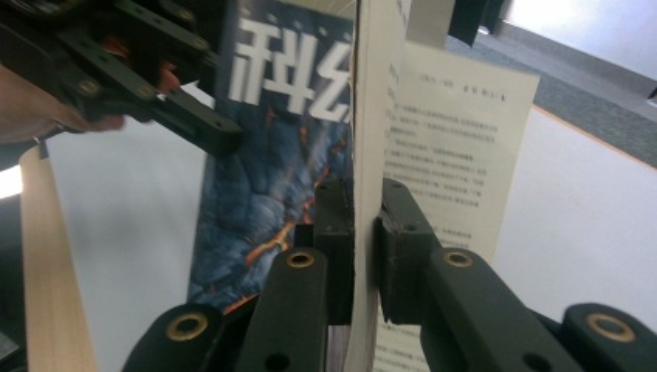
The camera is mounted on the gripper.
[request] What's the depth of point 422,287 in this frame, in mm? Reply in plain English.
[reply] Point 422,287 appears at a camera distance of 73 millimetres.
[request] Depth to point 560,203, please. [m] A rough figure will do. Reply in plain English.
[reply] The range from the camera to point 560,203 is 0.32 metres.
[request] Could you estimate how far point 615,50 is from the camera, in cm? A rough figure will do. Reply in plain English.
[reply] The camera sees point 615,50 at a depth of 144 centimetres.
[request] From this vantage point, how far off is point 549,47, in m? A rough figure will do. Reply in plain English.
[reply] The estimated depth of point 549,47 from the camera is 1.66 metres.
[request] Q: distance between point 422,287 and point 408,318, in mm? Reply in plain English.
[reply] The segment joining point 422,287 and point 408,318 has a length of 11 millimetres.
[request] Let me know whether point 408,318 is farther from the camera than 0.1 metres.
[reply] No.
